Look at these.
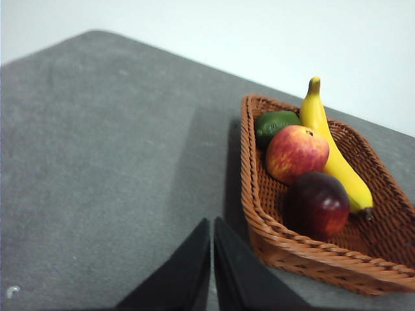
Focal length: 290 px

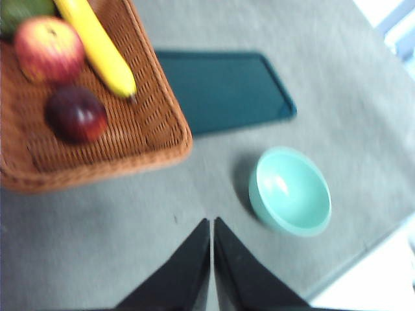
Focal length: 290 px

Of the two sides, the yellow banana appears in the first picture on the right.
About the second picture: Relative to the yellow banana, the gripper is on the right.
